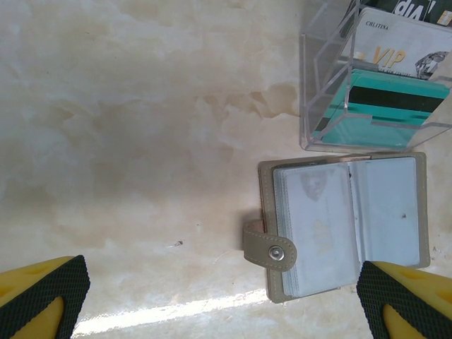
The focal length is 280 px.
[request] To slide the grey VIP card near [402, 49] away from the centre of the photo, which side of it should I push, left or right?
1. left
2. right
[reply] 1.
[request] Swiping the teal card near [388, 106] toward the gripper: left or right, from the camera's view?
1. right
2. left
[reply] 2.
[request] Which of the teal card near [388, 106] or the grey VIP card near [402, 49] sits with a smaller gap to the image's lower border?
1. the grey VIP card
2. the teal card
[reply] 2.
[request] If y coordinates were measured upward from the bottom edge of the photo, which of the teal card near [388, 106] or the grey VIP card near [402, 49] would have the smaller y?
1. the grey VIP card
2. the teal card
[reply] 2.
